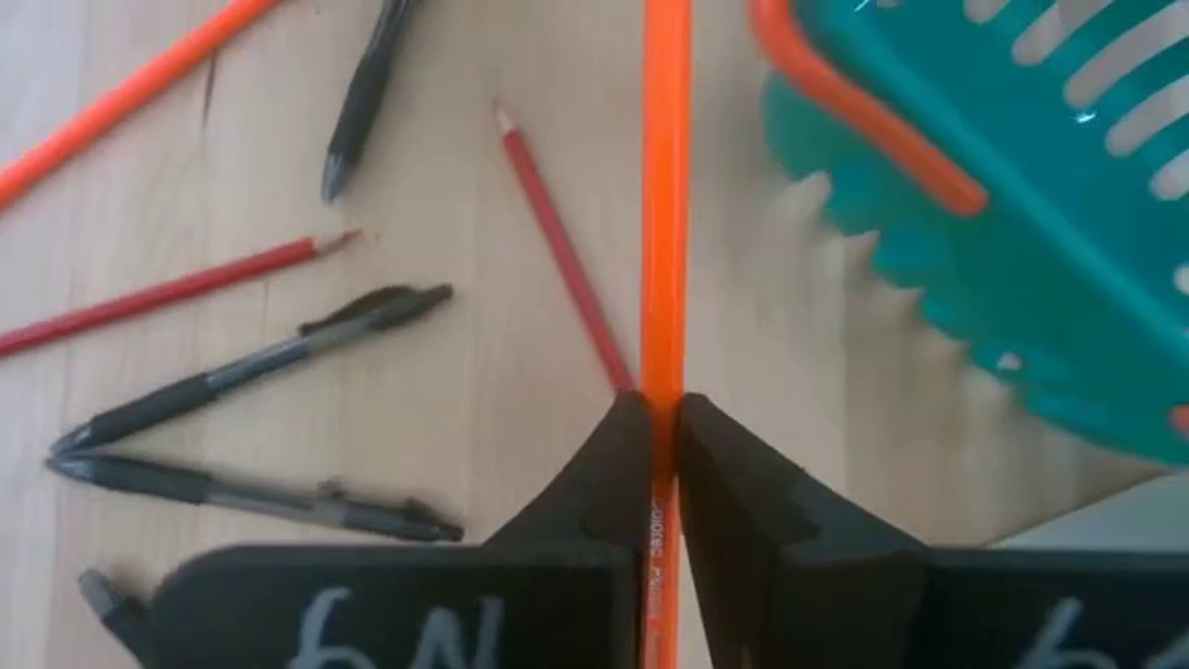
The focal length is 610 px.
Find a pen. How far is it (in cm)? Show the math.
Position in the image: (138, 476)
Edge pixels: (48, 467), (458, 527)
Span in pixels = √((458 - 48)² + (527 - 467)²) = 414 px
True span ≈ 13.8 cm
Depth = focal length × true span / span in pixels = 610 × 13.8 / 414 = 20.3 cm
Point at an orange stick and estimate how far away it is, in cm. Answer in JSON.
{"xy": [142, 86], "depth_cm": 21.3}
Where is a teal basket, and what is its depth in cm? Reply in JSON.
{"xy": [1046, 266], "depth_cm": 14.2}
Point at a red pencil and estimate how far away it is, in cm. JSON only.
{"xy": [311, 248], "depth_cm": 21.5}
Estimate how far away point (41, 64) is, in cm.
21.4
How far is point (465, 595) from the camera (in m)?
0.04
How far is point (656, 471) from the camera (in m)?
0.10
